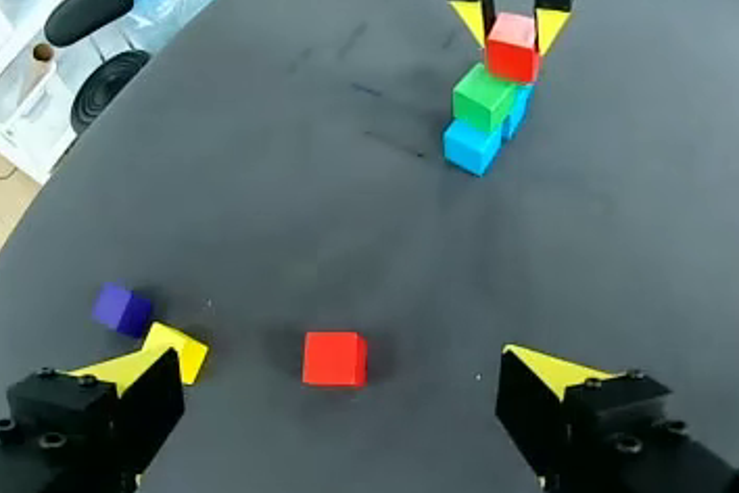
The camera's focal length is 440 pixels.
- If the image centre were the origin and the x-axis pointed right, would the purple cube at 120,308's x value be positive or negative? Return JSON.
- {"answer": "negative"}
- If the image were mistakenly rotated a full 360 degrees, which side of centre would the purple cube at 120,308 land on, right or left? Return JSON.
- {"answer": "left"}
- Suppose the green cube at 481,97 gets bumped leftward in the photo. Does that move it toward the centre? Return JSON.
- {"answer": "yes"}
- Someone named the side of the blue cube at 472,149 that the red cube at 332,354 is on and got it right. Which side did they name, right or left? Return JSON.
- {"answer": "left"}
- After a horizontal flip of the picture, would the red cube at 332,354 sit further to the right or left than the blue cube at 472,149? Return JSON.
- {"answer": "right"}
